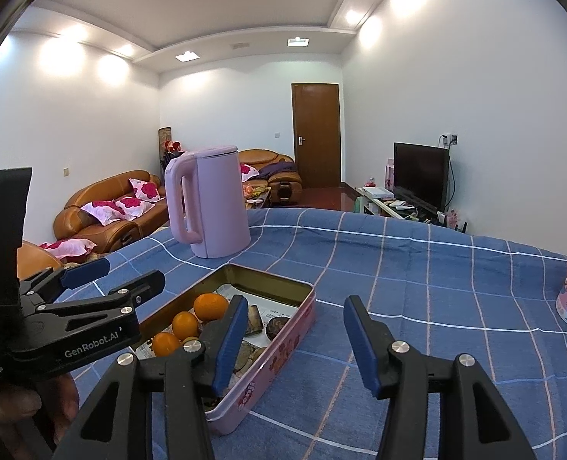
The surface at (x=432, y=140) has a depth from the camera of 1.53 m.
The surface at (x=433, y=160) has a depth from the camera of 1.37 m.
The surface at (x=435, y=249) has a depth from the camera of 0.35 m.
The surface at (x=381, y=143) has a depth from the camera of 2.58 m.
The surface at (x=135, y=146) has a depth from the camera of 3.16 m.
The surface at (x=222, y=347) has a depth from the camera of 0.08 m.
